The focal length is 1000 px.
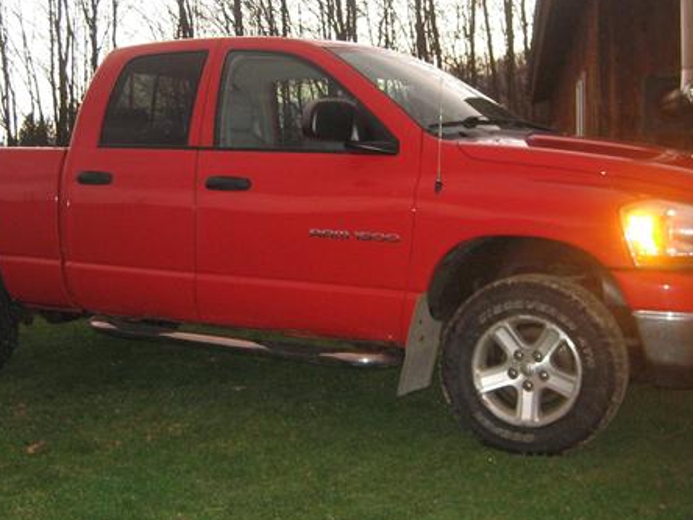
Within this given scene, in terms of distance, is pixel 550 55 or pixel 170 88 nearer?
pixel 170 88

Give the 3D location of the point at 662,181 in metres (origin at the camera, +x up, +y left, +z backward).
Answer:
(0.35, -1.40, -4.49)

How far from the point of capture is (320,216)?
5.16 m

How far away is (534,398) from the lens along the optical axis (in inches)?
187

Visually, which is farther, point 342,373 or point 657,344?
point 342,373

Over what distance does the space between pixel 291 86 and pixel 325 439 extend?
6.25 ft

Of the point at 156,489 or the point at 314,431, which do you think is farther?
the point at 314,431

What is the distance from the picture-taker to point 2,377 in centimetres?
686

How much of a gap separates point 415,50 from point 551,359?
8.60 meters

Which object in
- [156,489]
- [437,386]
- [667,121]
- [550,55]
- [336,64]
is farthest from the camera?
[550,55]

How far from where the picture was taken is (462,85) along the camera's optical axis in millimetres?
6128

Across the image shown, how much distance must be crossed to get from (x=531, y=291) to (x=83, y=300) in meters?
2.88

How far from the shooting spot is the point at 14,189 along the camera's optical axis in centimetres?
632

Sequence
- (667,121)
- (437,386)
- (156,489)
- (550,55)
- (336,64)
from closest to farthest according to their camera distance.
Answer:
1. (156,489)
2. (336,64)
3. (437,386)
4. (667,121)
5. (550,55)

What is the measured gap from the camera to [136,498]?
439 cm

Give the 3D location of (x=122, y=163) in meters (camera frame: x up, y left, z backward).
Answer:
(0.57, 1.32, -5.86)

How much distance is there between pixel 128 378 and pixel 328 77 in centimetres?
267

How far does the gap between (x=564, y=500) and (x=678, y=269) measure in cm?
113

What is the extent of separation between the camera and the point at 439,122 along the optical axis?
511 cm

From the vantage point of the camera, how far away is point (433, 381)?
6526 mm

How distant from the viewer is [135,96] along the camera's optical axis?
5966 millimetres

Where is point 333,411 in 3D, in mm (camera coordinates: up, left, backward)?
(-867, 77, -5773)

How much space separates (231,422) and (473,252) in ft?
5.48
